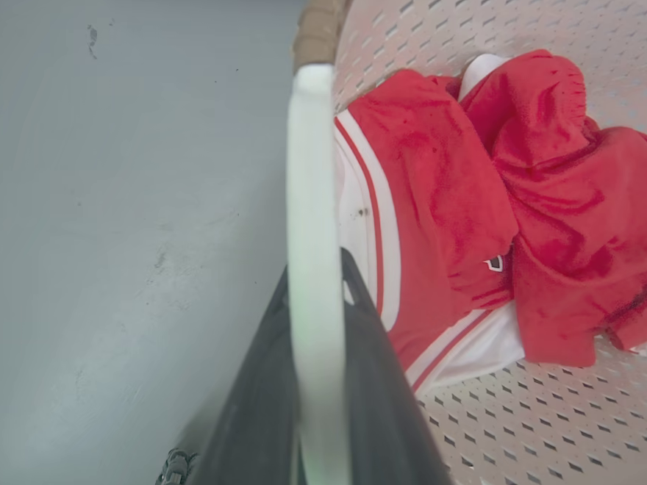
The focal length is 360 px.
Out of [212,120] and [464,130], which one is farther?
[212,120]

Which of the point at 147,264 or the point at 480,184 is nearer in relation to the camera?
the point at 480,184

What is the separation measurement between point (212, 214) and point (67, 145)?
0.180 meters

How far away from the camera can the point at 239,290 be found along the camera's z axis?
1.479 ft

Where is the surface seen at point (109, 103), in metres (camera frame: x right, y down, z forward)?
(-0.252, -0.164, 0.420)

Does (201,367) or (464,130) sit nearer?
(464,130)

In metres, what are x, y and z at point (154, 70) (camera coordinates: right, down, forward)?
(-0.204, -0.209, 0.430)

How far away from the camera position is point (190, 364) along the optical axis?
0.442 m

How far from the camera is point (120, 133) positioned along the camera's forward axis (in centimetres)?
42.1

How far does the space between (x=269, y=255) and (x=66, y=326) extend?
243 millimetres

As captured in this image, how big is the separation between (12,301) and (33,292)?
24 millimetres

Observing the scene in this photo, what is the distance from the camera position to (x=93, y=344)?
1.364ft

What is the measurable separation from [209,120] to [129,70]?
4.32 inches

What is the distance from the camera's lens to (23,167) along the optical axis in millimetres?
405

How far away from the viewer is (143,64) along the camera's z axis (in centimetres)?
42.8

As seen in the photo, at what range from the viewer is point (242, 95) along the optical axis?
44.8 centimetres

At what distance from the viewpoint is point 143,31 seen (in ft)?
1.409

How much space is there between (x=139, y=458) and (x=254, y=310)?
22.1cm

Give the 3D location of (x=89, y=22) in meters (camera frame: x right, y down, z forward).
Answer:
(-0.281, -0.264, 0.419)

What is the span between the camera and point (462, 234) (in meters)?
0.205

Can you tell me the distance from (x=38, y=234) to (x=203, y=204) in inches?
7.24
